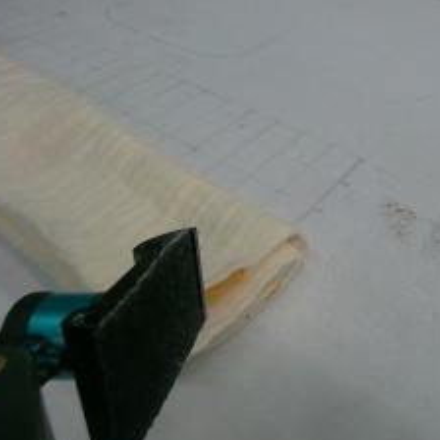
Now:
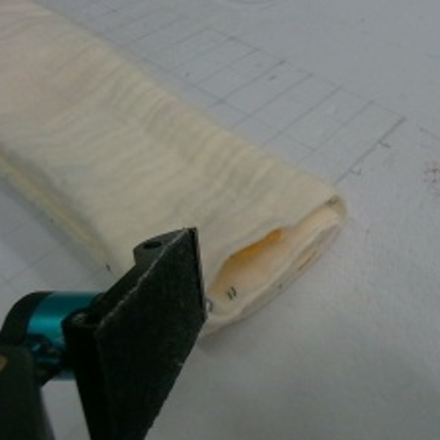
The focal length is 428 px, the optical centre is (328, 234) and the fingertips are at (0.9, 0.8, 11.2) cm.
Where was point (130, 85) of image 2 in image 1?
[111, 141]
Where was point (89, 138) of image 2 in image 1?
[72, 188]
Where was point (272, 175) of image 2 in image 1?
[236, 220]
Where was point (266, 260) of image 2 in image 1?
[231, 295]
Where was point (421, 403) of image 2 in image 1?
[376, 416]
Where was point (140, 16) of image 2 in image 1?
[120, 73]
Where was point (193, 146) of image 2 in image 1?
[167, 195]
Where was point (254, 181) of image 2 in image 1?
[220, 226]
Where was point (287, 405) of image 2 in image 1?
[256, 424]
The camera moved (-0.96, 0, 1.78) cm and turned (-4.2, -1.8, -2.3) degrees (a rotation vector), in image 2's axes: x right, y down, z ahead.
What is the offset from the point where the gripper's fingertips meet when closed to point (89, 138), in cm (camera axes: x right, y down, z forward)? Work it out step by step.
Same point in image 1: (72, 188)
Lens distortion: small
Without the rotation = (72, 188) rotated by (4.2, 1.8, 2.3) degrees = (90, 147)
Parallax in y = 147 − 138 = 9 px, too small to triangulate
Estimated depth ≈ 16.7 cm
Right of the camera = (x − centre x) × depth / focal length = (89 − 328) × 16.7 / 428 = -9.3 cm
Down from the camera = (y − centre y) × depth / focal length = (138 − 234) × 16.7 / 428 = -3.7 cm
Offset = (right, down, depth) − fingertips = (-9.3, -3.7, 16.7) − (0.9, 0.8, 11.2) = (-10.2, -4.5, 5.5) cm
Between the fingers? no
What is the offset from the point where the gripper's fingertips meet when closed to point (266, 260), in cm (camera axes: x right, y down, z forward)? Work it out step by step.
Same point in image 1: (231, 295)
Lens distortion: small
Without the rotation = (231, 295) rotated by (4.2, 1.8, 2.3) degrees = (244, 259)
Parallax in x = 244 − 266 = -22 px
Pixels from centre = 244 − 328 = -84 px
Depth = (focal length × move right − pixels from centre × move ahead) / parallax = (428 × (-0.96) − (-84) × 1.78) / (-22) = (-410.88 − (-149.52)) / (-22) = -261.36 / (-22) = 11.9 cm
Right of the camera = (x − centre x) × depth / focal length = (266 − 328) × 11.9 / 428 = -1.7 cm
Down from the camera = (y − centre y) × depth / focal length = (260 − 234) × 11.9 / 428 = 0.7 cm
Offset = (right, down, depth) − fingertips = (-1.7, 0.7, 11.9) − (0.9, 0.8, 11.2) = (-2.6, -0.1, 0.7) cm
Between the fingers? maybe
